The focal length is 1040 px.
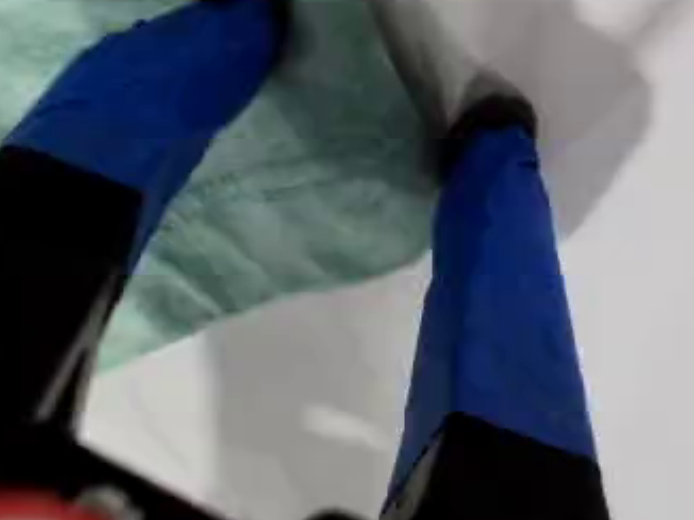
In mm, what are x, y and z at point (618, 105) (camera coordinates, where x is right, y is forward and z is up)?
(55, 208, 32)

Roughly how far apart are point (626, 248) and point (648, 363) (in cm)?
3.4

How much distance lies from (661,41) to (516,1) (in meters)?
0.030

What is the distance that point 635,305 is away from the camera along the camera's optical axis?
23.7 centimetres

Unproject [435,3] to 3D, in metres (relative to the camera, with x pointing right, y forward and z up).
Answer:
(0.018, 0.207, 0.052)

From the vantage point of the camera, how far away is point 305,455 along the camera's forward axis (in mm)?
307

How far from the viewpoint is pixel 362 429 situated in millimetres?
295

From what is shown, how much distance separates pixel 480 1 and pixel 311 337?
0.112 meters

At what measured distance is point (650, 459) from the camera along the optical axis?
26.3 cm

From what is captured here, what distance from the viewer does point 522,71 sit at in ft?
0.689

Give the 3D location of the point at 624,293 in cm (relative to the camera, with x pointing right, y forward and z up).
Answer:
(6.4, 23.6, -0.8)

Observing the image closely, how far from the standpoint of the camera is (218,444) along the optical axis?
1.035 ft

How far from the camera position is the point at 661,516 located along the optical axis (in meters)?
0.273

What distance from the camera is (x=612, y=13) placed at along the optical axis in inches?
7.76

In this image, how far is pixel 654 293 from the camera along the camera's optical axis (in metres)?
0.233
